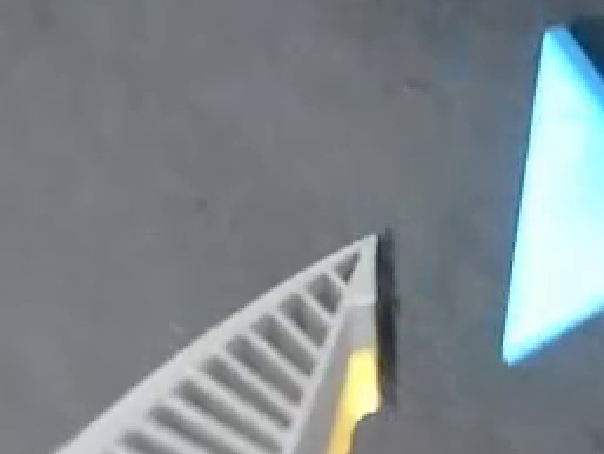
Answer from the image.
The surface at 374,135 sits 15 cm from the camera.
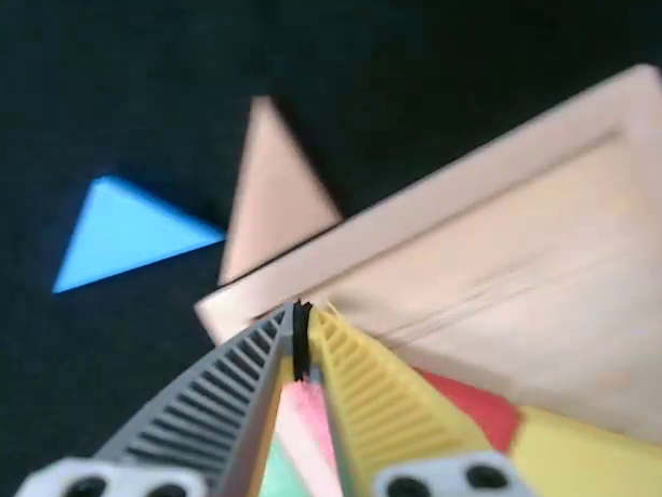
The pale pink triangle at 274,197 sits 11 cm from the camera.
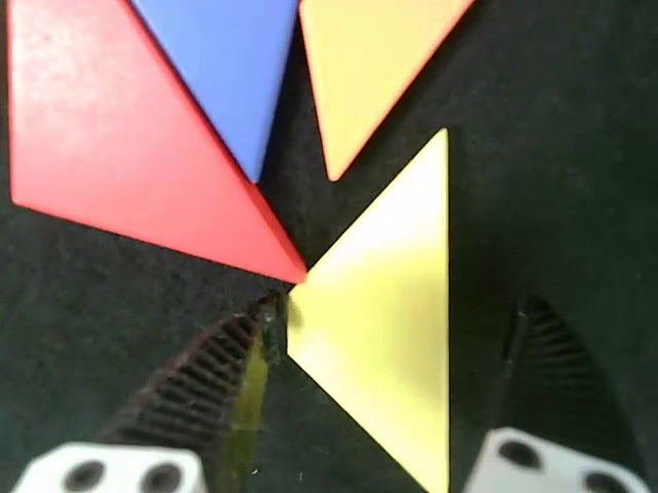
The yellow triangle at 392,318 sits 13 cm from the camera.
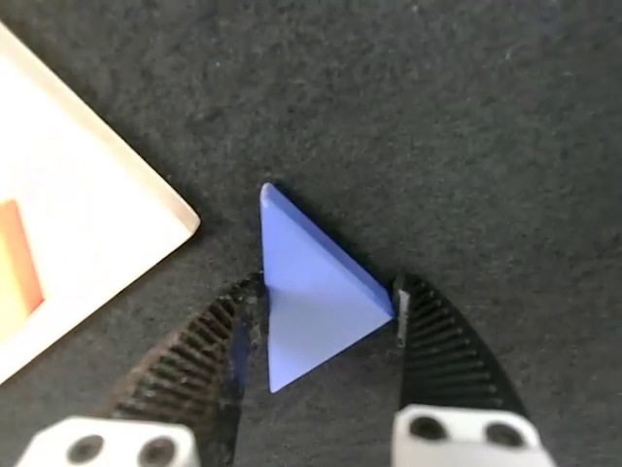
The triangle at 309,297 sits 12 cm from the camera.
